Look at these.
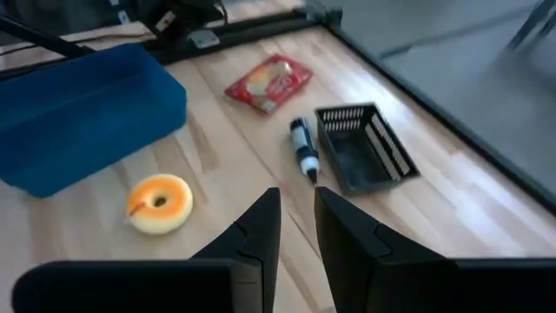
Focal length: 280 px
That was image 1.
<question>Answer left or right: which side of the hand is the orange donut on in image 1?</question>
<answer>Left</answer>
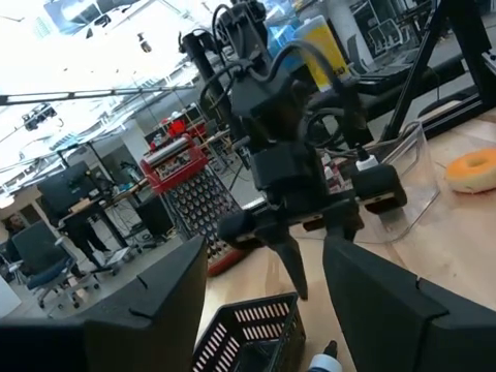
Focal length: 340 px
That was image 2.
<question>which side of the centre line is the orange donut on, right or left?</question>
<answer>Right</answer>
